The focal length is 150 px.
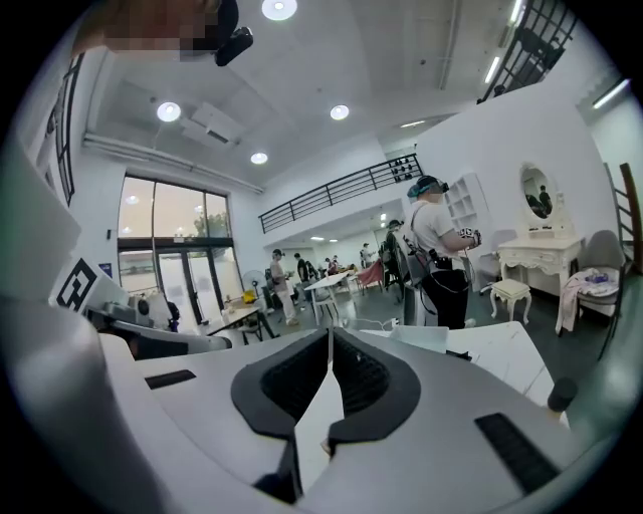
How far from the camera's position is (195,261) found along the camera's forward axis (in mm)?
3337

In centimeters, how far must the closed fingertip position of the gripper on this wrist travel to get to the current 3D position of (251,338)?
296.3

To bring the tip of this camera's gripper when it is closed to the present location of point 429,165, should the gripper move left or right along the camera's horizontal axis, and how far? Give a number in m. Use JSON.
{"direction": "right", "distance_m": 2.485}

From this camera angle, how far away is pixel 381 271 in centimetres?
355.8

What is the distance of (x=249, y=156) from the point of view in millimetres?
3955

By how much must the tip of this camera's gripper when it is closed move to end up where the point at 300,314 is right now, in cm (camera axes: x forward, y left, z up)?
(334.4, 61.2, -134.0)

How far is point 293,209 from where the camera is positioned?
4899 mm

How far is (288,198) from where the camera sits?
4.924 m

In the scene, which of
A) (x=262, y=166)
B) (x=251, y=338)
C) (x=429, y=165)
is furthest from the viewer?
(x=262, y=166)

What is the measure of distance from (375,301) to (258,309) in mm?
2355

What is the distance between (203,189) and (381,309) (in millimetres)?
5838

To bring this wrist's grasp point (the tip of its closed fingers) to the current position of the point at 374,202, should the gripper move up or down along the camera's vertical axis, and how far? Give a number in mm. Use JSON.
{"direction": "up", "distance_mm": 1593}

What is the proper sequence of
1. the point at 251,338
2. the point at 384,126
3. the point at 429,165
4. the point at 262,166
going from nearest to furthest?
1. the point at 251,338
2. the point at 429,165
3. the point at 384,126
4. the point at 262,166

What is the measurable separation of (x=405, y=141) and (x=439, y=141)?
2130 mm

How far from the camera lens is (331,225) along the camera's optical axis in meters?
4.798

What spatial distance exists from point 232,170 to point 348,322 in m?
5.556

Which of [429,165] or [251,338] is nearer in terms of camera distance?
[251,338]

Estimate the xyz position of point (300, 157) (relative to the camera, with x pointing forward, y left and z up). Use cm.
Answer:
(445.6, 86.0, 328.9)

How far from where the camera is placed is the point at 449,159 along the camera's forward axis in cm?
203.1

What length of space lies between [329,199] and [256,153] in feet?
8.944

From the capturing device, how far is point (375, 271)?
356.6cm

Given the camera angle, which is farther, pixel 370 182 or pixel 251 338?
pixel 370 182

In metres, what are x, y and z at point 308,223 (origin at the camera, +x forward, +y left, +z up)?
(4.765, 0.574, 1.059)

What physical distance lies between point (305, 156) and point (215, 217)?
351.2 cm

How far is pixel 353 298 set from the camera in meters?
3.767

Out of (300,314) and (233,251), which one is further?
(233,251)

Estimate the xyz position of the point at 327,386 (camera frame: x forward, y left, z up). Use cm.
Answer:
(39.9, 0.0, -41.7)
